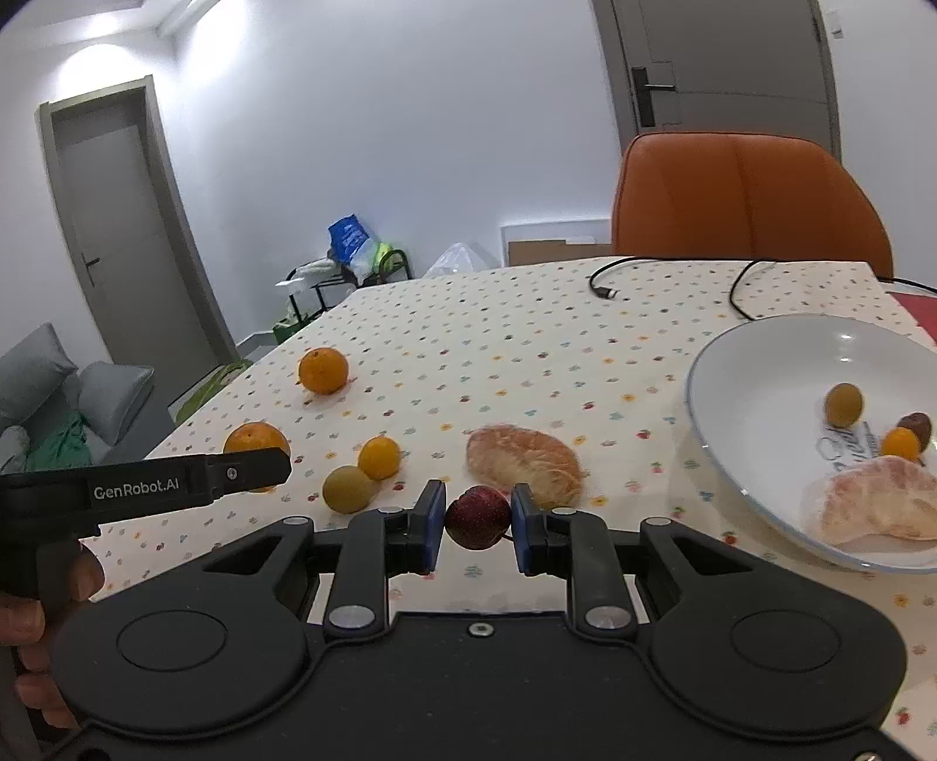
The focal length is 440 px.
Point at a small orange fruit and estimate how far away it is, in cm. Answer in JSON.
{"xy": [323, 368], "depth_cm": 34.2}
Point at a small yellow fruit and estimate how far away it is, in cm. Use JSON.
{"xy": [844, 400], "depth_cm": 18.1}
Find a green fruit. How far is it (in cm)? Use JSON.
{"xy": [349, 490], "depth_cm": 22.1}
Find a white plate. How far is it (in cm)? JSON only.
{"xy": [759, 384], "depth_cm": 22.4}
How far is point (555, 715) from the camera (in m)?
0.039
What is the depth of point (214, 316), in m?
2.342
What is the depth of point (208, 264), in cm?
226.1
